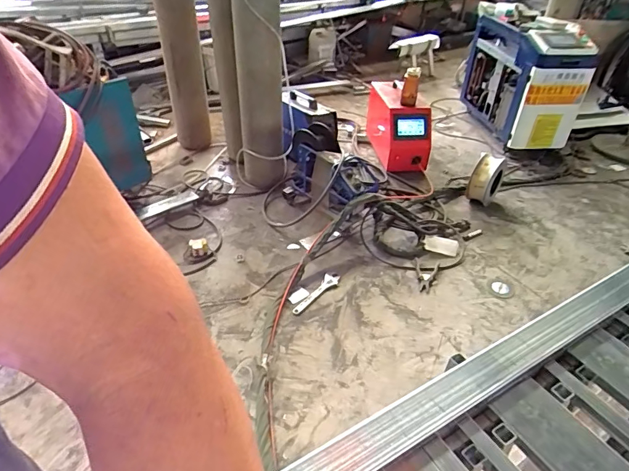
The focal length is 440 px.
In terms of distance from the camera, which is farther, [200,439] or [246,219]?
[246,219]

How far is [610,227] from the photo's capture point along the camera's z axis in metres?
2.252

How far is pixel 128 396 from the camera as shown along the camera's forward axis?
190 millimetres

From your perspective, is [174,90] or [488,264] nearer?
[488,264]

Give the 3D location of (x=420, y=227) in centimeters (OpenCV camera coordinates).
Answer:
(51.3, -3.7, 214.6)

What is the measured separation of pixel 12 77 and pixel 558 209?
103.74 inches

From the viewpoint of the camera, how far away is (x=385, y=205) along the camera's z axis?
208.5 cm

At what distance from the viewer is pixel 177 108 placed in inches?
108.60

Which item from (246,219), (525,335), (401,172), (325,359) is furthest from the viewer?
(401,172)

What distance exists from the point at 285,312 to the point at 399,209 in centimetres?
76.9

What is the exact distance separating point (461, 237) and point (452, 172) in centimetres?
61.4

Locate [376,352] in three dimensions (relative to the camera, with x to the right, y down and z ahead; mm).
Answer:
(228, 432, 1626)

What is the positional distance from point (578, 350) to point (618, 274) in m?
0.174

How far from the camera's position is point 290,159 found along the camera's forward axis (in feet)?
8.006

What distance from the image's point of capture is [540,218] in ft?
7.558

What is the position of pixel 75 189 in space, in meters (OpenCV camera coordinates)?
(-0.096, -0.018, 0.177)

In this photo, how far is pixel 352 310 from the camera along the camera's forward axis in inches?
70.12

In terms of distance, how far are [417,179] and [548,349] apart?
2068 mm

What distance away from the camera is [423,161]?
2.558m

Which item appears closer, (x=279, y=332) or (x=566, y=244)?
(x=279, y=332)

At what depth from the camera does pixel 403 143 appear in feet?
8.675

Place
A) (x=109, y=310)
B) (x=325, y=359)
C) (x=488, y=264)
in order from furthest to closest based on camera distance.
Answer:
(x=488, y=264)
(x=325, y=359)
(x=109, y=310)

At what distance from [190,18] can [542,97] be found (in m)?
2.046
